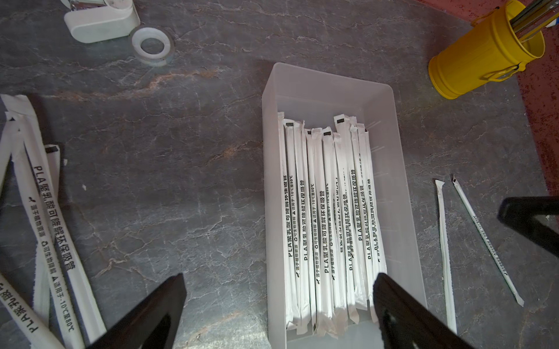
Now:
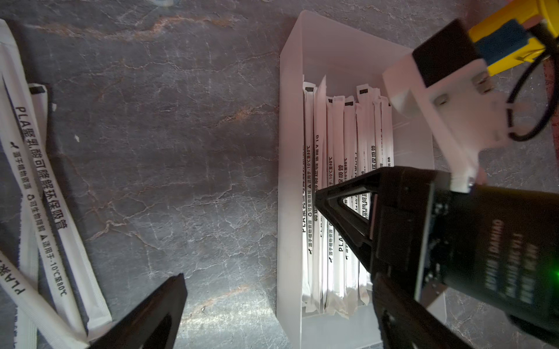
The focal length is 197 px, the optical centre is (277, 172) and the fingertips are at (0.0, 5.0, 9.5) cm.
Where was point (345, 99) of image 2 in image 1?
[323, 130]
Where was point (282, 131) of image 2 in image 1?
[266, 164]
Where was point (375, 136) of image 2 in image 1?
[353, 161]
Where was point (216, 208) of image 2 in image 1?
[208, 239]
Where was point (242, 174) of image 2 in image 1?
[231, 206]
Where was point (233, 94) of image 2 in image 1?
[221, 135]
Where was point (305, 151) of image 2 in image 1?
[288, 181]
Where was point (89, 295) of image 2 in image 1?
[94, 329]
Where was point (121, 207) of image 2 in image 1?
[123, 245]
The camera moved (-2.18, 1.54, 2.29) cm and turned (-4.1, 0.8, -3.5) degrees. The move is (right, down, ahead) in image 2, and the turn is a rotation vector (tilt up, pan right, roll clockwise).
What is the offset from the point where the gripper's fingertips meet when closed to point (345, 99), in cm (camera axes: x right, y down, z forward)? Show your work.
Match in image 1: (323, 130)
Lens distortion: small
Without the rotation = (323, 130) rotated by (4.1, -0.8, 3.5) degrees = (324, 118)
Disparity in x = 324 - 345 = -21 px
Pixels from centre = 324 - 277 = 47 px
Depth = (focal length * move right - pixels from centre * move ahead) / disparity = (197 * (-2.18) - 47 * 2.29) / (-21) = (-429.46 - 107.63) / (-21) = -537.09 / (-21) = 25.6 cm
Right of the camera: about 8.9 cm
Down from the camera: about -8.9 cm
From the fingertips = (right, down, depth) - fingertips = (8.9, -8.9, 25.6) - (0.0, 5.0, 9.5) = (8.9, -13.9, 16.1) cm
Between the fingers? no
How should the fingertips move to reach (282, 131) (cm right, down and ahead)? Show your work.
Match in image 1: (266, 164)
Lens distortion: small
Without the rotation = (266, 164) rotated by (4.1, -0.8, 3.5) degrees = (264, 149)
Disparity in x = 264 - 282 = -18 px
Pixels from centre = 264 - 277 = -13 px
Depth = (focal length * move right - pixels from centre * move ahead) / disparity = (197 * (-2.18) - (-13) * 2.29) / (-18) = (-429.46 - (-29.77)) / (-18) = -399.69 / (-18) = 22.2 cm
Right of the camera: about 0.6 cm
Down from the camera: about -4.4 cm
From the fingertips = (right, down, depth) - fingertips = (0.6, -4.4, 22.2) - (0.0, 5.0, 9.5) = (0.6, -9.4, 12.7) cm
Between the fingers? no
